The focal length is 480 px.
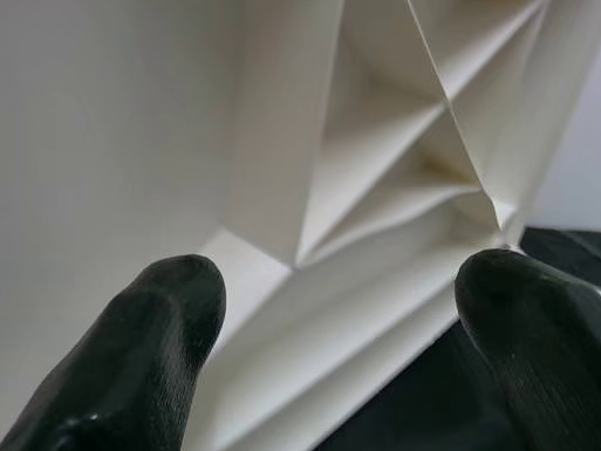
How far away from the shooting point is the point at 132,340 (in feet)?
0.21

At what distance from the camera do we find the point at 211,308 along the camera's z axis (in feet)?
0.29

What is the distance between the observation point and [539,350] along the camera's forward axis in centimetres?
7.0

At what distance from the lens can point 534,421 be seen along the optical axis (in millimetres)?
73

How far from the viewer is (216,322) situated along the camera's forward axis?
92mm

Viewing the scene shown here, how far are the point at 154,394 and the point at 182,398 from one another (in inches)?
0.52

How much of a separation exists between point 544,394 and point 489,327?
0.02 meters

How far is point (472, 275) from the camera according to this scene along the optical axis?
9.5 centimetres

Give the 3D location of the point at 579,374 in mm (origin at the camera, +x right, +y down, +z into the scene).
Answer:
(37, 20, 62)

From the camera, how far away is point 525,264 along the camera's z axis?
0.09m

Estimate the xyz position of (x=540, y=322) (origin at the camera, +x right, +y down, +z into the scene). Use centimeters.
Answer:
(3.6, 1.5, 7.0)

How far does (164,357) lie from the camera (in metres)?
0.07

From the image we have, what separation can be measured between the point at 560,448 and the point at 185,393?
0.06 m

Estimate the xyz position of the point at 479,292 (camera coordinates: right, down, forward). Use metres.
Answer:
(0.034, 0.013, 0.090)

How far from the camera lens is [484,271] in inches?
3.59
